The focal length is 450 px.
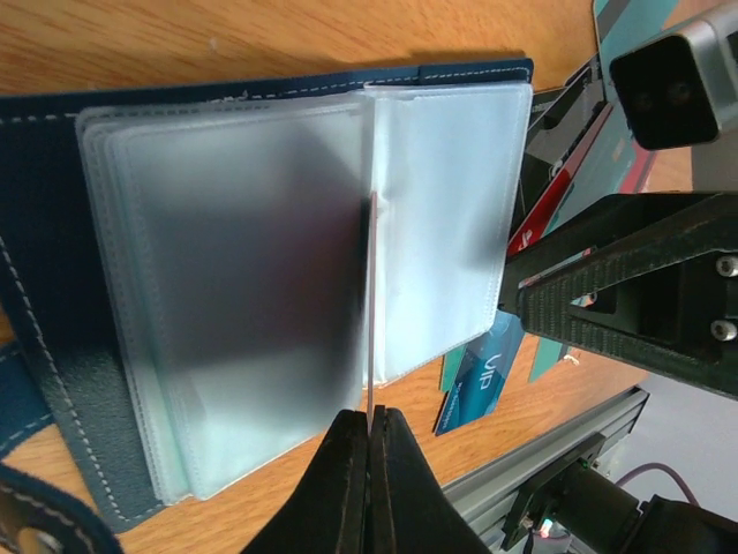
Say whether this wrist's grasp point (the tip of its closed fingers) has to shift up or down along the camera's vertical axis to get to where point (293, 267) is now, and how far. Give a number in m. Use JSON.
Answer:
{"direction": "up", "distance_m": 0.035}

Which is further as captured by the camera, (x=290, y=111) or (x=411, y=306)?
(x=411, y=306)

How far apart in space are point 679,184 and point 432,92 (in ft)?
1.03

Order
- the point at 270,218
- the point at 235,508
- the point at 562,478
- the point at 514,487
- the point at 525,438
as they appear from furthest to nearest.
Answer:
the point at 562,478, the point at 514,487, the point at 525,438, the point at 235,508, the point at 270,218

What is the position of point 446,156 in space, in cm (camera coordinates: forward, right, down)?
(13.1, 2.4, -3.4)

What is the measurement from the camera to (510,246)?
0.19m

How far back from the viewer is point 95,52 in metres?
0.08

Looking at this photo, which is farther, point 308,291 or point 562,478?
point 562,478

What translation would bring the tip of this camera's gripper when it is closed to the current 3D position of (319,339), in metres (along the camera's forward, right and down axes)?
(0.028, -0.013, -0.016)

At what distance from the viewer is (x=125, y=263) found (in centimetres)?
8.4

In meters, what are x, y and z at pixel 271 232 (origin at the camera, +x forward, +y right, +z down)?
(0.100, -0.021, -0.009)

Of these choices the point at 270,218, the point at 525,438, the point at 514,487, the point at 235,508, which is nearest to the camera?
the point at 270,218

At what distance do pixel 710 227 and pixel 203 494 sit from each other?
165 millimetres

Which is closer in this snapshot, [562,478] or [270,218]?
[270,218]

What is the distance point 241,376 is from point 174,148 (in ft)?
0.18

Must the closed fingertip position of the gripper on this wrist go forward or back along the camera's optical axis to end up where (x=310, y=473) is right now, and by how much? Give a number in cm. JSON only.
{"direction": "back", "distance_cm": 2.8}

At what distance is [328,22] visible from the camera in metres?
0.10

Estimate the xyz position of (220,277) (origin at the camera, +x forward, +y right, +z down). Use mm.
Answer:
(95, -31, 1)

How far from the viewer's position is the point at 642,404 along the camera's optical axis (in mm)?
661

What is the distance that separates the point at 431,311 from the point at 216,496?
0.09m

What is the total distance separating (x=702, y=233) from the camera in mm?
137

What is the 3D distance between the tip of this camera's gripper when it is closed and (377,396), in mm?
82

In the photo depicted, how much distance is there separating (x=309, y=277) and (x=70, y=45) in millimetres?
65

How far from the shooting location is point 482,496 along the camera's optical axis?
32.1cm

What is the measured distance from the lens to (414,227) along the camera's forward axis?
134 millimetres

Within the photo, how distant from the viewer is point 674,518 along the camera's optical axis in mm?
376

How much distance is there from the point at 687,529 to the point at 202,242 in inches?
18.01
